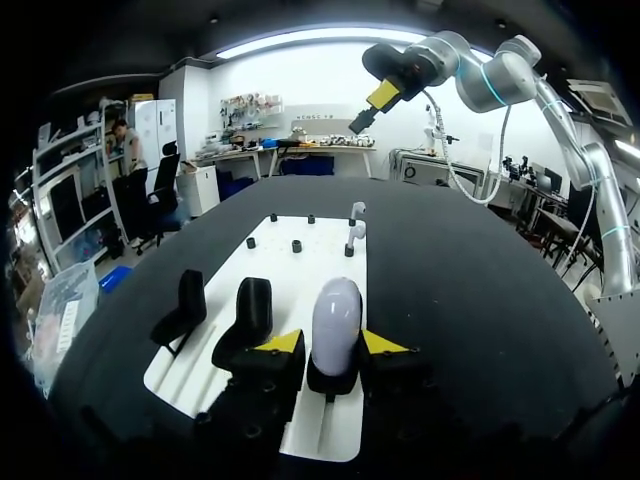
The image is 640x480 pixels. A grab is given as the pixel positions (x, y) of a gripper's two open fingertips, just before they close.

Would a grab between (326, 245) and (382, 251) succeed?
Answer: Yes

